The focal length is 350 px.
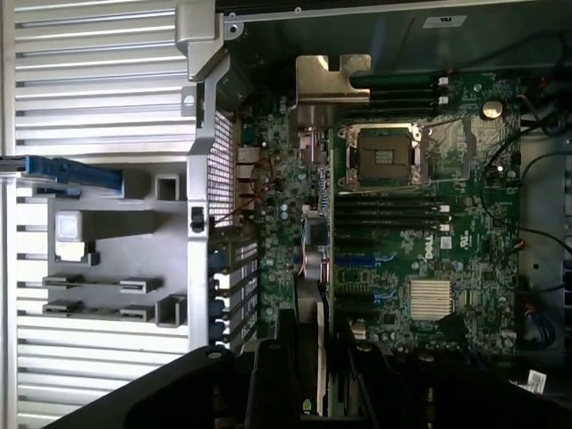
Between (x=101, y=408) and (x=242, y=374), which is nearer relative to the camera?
(x=101, y=408)

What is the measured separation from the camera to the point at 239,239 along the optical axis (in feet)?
1.138

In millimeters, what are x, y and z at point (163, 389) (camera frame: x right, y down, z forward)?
(-29, 41, 83)

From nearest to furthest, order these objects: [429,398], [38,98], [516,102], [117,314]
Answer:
[429,398] < [516,102] < [117,314] < [38,98]

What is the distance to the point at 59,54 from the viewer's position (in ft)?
1.548

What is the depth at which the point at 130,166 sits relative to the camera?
1.511 ft

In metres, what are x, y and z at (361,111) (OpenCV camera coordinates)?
(0.085, -0.120, 0.394)

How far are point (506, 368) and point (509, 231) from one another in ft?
0.492

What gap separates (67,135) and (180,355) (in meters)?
0.334

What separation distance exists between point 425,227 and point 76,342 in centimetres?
48.1

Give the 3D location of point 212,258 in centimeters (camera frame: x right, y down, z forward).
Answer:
(-6.2, 3.4, 29.6)

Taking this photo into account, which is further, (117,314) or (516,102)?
(117,314)

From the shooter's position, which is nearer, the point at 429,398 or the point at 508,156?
the point at 429,398

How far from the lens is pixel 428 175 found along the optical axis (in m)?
0.383

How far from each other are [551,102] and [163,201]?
1.505 feet

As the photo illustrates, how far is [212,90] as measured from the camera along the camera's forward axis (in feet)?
0.925

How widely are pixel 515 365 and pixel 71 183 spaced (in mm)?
505

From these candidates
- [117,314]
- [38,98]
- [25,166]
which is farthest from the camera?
[38,98]

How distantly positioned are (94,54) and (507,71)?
0.502m

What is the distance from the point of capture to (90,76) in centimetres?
46.6

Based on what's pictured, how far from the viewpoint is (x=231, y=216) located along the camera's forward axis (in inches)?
14.77

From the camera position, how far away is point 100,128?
468 mm

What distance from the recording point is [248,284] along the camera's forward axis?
373mm
